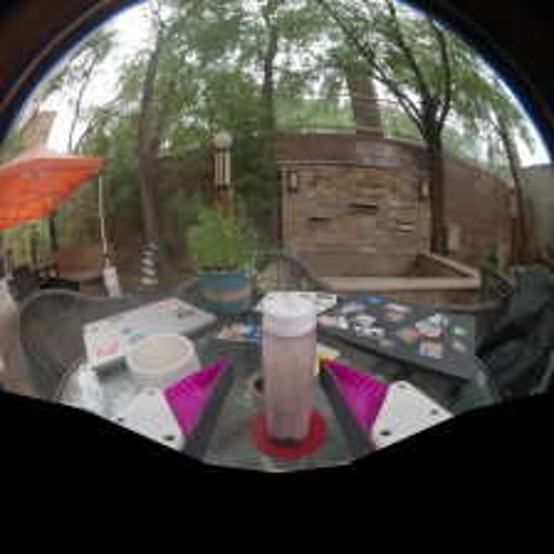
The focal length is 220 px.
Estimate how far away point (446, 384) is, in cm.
21.8
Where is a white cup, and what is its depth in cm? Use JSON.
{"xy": [159, 359], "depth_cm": 24.4}
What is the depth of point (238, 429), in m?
0.206
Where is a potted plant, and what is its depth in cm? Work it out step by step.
Position in the image: (223, 251)
Opposite edges: (225, 216), (225, 310)
Apparent span = 310 - 216 = 94 px
Real span ~ 23.6 cm
Depth = focal length * real span / apparent span = 220 * 23.6 / 94 = 55.2 cm
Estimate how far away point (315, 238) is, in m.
3.211
